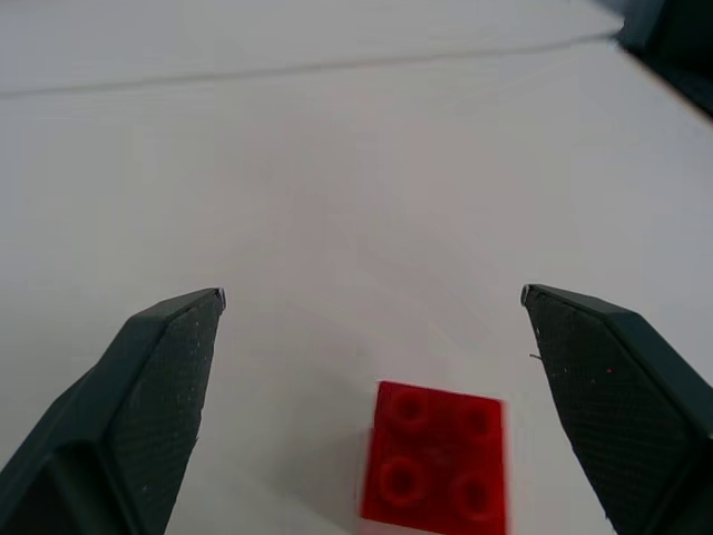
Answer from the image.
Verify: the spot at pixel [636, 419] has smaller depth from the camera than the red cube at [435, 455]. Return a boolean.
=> True
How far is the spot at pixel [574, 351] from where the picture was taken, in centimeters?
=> Looks like 8.2 cm.
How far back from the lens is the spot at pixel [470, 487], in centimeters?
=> Looks like 9.7 cm.
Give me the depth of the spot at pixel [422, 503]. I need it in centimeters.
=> Estimated at 9.5 cm.
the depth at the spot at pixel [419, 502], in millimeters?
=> The depth is 96 mm.
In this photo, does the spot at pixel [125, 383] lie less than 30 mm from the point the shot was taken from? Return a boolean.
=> False
